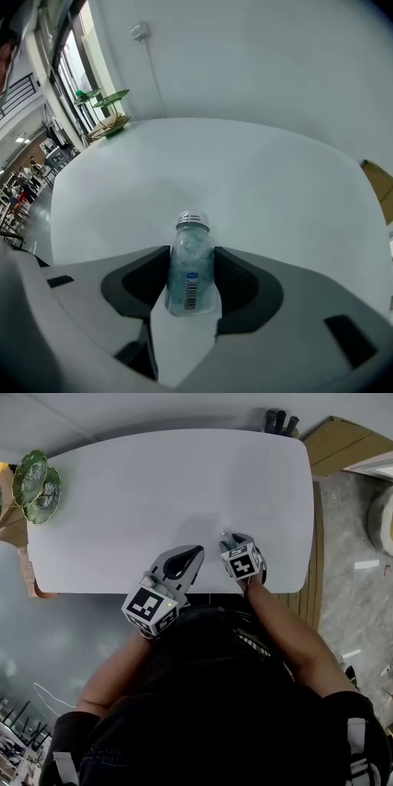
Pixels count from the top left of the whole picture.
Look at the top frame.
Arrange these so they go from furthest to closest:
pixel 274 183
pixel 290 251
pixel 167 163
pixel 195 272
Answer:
pixel 167 163, pixel 274 183, pixel 290 251, pixel 195 272

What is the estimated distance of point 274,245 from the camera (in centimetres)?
12.4

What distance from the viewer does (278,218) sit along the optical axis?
5.61 inches

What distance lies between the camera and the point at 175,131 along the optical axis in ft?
1.154

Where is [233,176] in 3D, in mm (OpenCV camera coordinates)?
(67, -36, 200)

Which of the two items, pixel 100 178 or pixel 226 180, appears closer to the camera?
pixel 226 180

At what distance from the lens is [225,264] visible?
7.8 cm

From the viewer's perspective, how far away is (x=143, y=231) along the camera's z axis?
0.160 metres

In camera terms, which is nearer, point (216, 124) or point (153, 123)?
point (216, 124)

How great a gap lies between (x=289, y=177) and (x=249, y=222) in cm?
12.4

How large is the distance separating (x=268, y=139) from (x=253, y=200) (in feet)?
0.659

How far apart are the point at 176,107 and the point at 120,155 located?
42.5 centimetres

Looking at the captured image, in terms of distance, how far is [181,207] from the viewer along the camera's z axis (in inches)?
6.97

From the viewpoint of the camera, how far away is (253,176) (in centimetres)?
19.3

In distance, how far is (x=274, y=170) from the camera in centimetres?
19.4

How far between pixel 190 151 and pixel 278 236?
0.242 meters

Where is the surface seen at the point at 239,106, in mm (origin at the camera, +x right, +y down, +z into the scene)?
(185, -376, 394)
